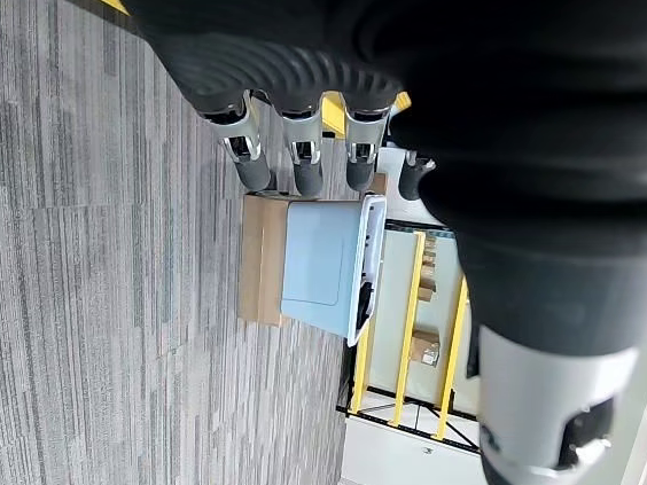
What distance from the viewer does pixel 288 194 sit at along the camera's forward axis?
52.58 inches

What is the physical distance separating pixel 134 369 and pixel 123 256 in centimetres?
26.5

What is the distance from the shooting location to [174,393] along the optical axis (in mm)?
923

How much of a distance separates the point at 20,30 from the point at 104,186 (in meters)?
0.249

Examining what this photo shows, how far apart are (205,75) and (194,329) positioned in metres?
0.965

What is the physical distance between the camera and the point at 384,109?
0.136 m

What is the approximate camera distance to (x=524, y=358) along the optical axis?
0.201 ft

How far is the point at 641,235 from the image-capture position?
49 millimetres

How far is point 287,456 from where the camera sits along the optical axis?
1796 millimetres

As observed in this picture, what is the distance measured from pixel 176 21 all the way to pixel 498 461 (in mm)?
111

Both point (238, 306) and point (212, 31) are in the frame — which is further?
point (238, 306)

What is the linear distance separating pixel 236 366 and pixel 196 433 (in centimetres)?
23.3

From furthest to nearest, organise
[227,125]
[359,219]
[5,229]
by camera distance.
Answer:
[359,219] → [5,229] → [227,125]

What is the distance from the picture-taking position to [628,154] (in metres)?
0.047

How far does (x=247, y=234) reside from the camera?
1.111 meters

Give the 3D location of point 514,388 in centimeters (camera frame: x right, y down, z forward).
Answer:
(3.5, 2.7, 6.4)

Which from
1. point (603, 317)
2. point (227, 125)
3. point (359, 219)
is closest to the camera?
point (603, 317)

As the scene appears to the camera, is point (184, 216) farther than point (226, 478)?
No

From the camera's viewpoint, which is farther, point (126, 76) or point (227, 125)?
point (126, 76)

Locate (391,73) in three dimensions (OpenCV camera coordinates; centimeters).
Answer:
(1.2, -3.0, 6.6)

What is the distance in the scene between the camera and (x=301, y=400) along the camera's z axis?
1867 mm

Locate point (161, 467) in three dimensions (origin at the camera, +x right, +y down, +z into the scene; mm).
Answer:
(-425, 589, 912)

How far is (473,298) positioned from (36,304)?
0.726m
